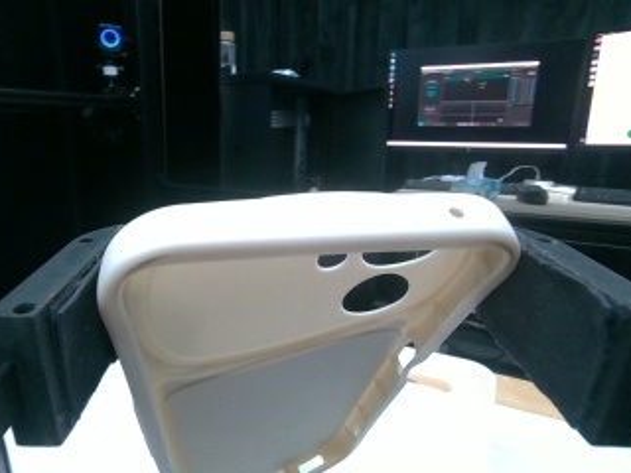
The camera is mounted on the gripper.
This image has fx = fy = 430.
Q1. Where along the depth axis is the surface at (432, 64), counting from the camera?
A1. ~159.7 cm

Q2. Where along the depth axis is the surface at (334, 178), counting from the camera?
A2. ~224.9 cm

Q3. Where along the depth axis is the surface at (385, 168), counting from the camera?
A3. ~176.9 cm

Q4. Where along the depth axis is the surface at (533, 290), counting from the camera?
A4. ~9.1 cm

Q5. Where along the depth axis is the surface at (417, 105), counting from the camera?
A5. ~164.8 cm

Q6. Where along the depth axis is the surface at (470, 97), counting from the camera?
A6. ~158.4 cm

